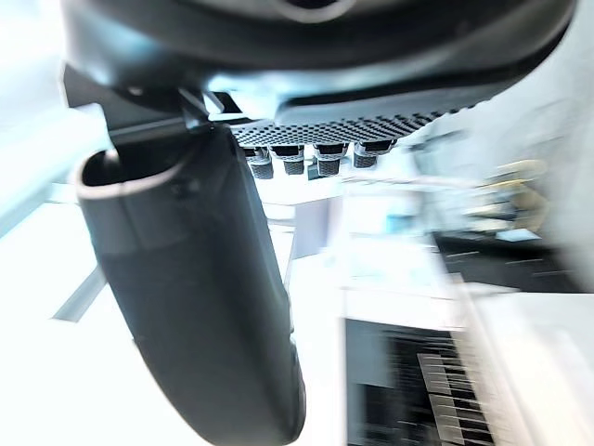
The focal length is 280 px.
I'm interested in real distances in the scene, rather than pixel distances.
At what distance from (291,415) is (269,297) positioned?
3.8 centimetres

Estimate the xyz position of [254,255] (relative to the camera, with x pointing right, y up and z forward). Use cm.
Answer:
(-1.0, -0.6, 6.0)

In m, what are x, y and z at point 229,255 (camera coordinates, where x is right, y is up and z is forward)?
(-0.014, -0.005, 0.054)

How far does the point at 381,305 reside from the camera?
0.798 metres

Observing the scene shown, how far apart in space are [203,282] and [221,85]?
0.115ft

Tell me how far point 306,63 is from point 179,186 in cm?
2.8

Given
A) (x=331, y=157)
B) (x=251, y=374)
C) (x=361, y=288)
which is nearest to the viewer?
(x=251, y=374)

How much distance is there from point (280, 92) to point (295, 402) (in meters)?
0.077

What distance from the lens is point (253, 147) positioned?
0.342 feet

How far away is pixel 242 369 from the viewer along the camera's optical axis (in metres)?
0.063

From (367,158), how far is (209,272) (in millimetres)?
95

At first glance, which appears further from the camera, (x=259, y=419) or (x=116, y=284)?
(x=259, y=419)

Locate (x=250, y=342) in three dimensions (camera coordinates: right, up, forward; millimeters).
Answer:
(-12, -25, 61)

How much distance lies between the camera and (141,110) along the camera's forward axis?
4.7cm

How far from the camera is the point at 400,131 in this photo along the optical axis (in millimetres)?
77

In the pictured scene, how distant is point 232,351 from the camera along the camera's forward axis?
60 millimetres

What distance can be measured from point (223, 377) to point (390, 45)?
0.236 ft

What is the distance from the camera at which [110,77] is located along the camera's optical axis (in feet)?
0.143

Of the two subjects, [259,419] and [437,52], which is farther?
[259,419]

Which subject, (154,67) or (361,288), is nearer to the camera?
(154,67)

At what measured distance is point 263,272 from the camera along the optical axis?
0.062 m

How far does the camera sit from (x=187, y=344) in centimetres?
5.7

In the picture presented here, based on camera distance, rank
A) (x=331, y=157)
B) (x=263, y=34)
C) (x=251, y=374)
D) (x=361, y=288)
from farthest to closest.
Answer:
(x=361, y=288), (x=331, y=157), (x=251, y=374), (x=263, y=34)
